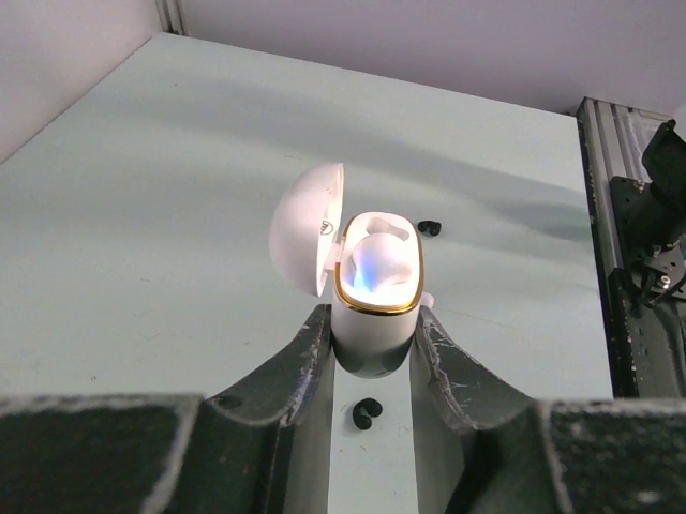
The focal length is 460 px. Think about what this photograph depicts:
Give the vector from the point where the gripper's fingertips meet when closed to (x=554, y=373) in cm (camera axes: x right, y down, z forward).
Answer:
(19.1, 9.2, 27.5)

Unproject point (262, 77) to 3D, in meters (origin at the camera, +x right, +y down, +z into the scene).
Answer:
(-0.124, -0.279, 0.728)

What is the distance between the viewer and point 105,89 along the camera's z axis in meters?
0.686

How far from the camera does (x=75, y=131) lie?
620 mm

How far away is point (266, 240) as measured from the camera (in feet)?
1.690

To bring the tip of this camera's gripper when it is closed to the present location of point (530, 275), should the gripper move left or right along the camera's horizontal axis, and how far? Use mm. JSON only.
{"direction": "right", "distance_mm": 198}

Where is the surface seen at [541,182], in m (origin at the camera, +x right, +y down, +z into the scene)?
(0.271, -0.101, 0.605)

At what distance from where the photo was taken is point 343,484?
1.164 ft

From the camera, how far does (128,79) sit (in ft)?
2.308

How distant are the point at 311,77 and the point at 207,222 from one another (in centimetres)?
33.8

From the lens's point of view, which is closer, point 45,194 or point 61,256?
point 61,256

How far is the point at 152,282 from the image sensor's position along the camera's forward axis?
473 mm

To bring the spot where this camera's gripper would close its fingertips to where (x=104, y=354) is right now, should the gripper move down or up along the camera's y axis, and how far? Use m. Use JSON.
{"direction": "down", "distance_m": 0.067}

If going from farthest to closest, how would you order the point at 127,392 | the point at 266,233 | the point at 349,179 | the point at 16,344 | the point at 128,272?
the point at 349,179
the point at 266,233
the point at 128,272
the point at 16,344
the point at 127,392

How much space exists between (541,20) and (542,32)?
0.018 m

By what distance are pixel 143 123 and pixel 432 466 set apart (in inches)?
25.90

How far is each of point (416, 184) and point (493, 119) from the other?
21.4 cm

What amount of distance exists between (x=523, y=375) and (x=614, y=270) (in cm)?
19.1

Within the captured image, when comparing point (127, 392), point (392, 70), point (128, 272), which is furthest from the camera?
point (392, 70)

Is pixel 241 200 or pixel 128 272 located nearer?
pixel 128 272

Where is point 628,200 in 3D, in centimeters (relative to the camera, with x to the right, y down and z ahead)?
(37.3, -7.4, 56.9)

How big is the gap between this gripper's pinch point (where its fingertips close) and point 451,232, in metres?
0.407

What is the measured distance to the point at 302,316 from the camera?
0.455 metres

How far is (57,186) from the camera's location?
55.4cm

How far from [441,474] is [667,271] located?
54.5cm

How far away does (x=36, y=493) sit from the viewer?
0.105 feet

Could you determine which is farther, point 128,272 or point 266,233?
point 266,233
